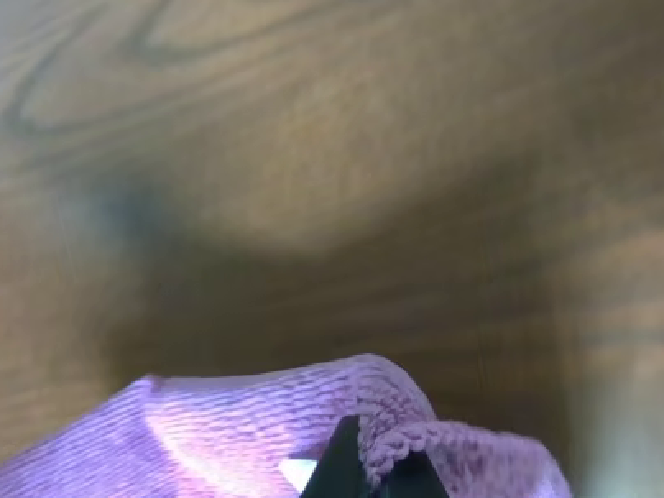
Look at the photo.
[request] Is it the case that the spot at 456,268 is closer to the camera than the spot at 132,311?
A: Yes
B: No
[reply] A
[request] Am I right that the spot at 92,232 is closer to the camera than the spot at 212,350, or not?
A: No
B: Yes
[reply] A
[request] Which one is closer up, the spot at 183,110 or the spot at 525,209?
A: the spot at 183,110
B: the spot at 525,209
[reply] B
[request] Next, the distance between the spot at 212,350 and the spot at 132,311.
A: 2.9 cm
B: 6.2 cm
C: 4.2 cm
[reply] B
[request] From the camera, how far is the spot at 659,73?
A: 170.4 cm
B: 41.2 cm
C: 20.2 cm
D: 83.8 cm
[reply] C
[request] Any idea how far the spot at 183,110 is from the spot at 525,209?
A: 64.9 cm
B: 19.9 cm
C: 35.9 cm
[reply] B
